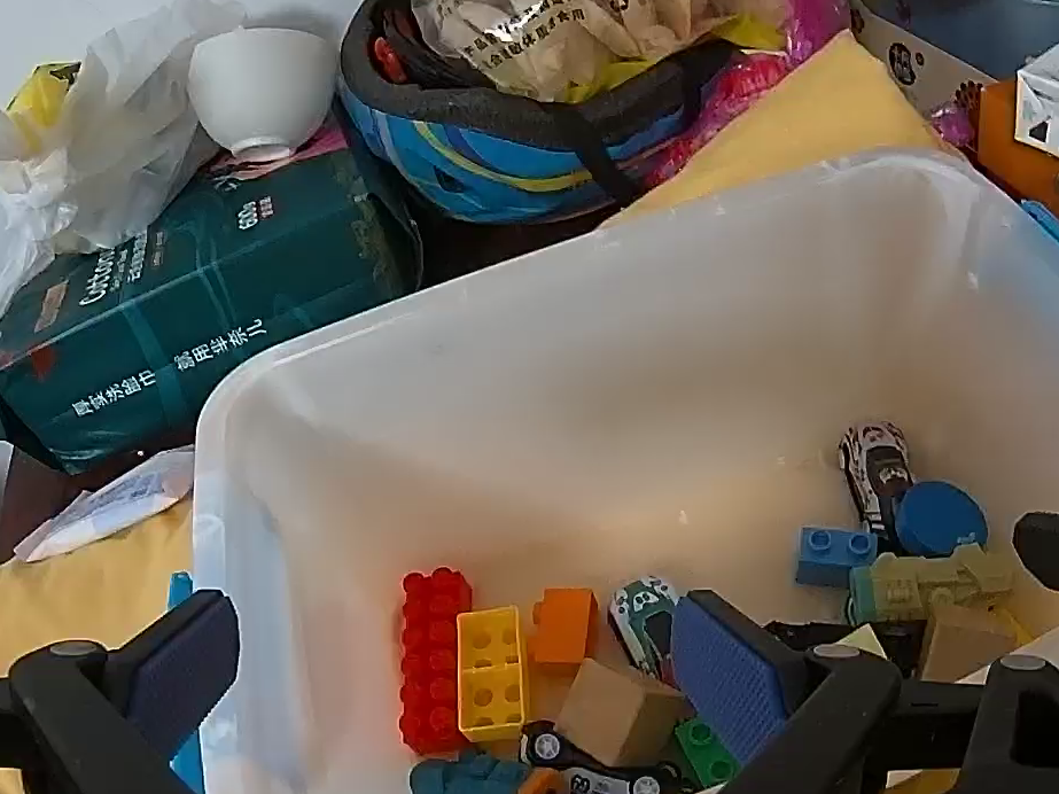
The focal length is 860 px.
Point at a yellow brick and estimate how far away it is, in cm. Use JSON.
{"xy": [491, 669], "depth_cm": 30.4}
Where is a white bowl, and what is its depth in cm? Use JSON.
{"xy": [262, 84], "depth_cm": 47.7}
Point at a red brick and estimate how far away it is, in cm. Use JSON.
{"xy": [431, 658], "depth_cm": 31.6}
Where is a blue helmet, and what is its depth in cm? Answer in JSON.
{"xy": [512, 147], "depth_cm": 44.6}
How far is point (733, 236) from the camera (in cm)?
26.6
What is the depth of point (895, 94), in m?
0.352
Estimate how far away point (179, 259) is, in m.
0.470
